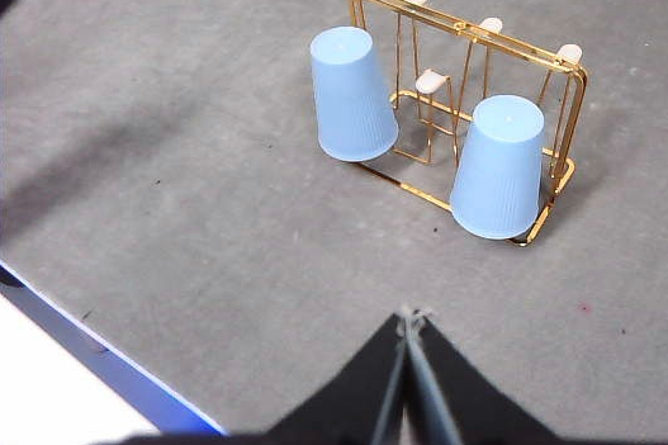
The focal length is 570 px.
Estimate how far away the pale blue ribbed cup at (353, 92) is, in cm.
51.9
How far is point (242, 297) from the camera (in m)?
0.53
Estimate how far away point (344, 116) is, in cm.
52.2
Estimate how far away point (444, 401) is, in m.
0.09
